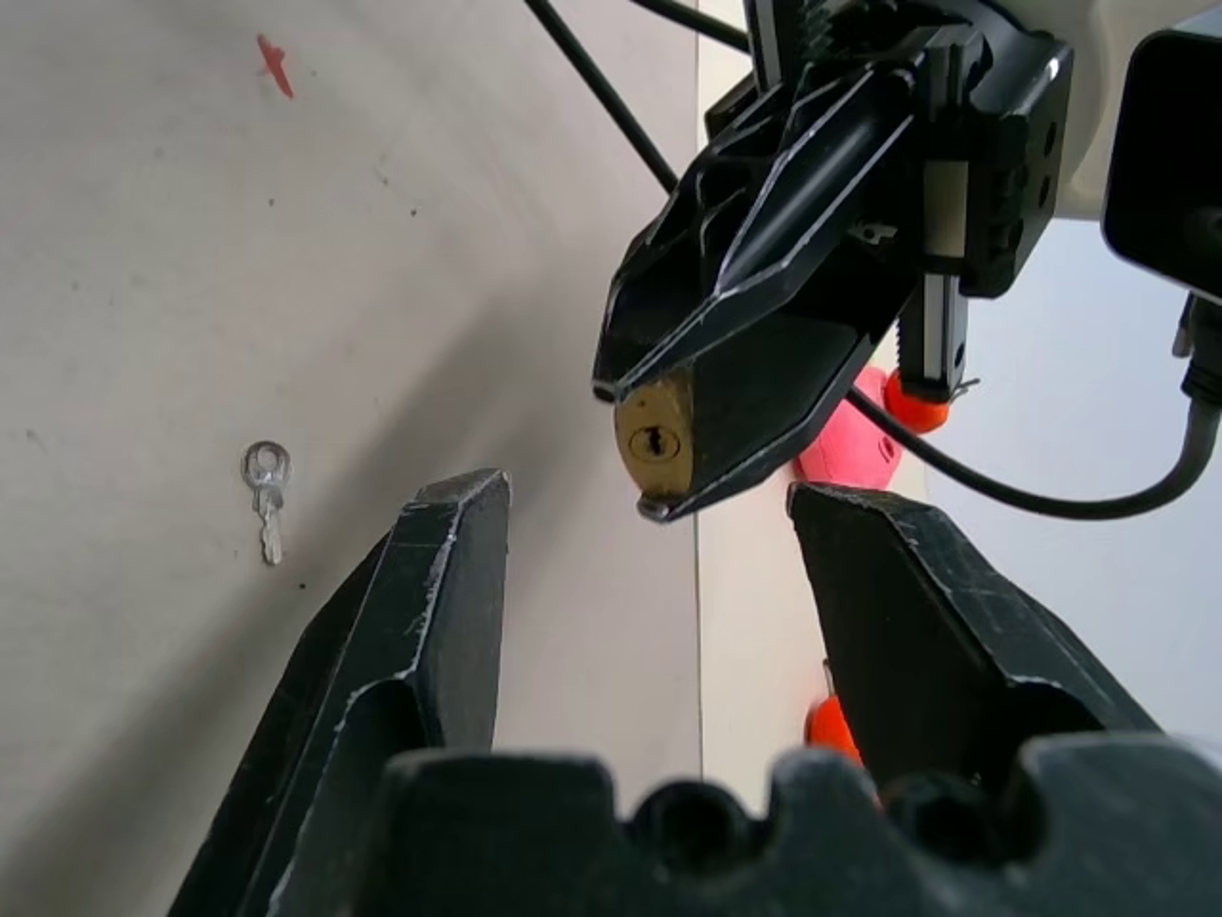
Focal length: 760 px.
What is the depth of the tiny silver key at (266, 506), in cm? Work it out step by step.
Actual span ≈ 2.4 cm
Opposite edges: (266, 442), (266, 564)
Apparent span = 564 − 442 = 122 px
Distance from the camera = focal length × actual span ÷ apparent span = 760 × 2.4 ÷ 122 = 15.0 cm
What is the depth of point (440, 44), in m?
0.228
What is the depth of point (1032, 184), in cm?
12.4
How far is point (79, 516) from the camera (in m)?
0.117
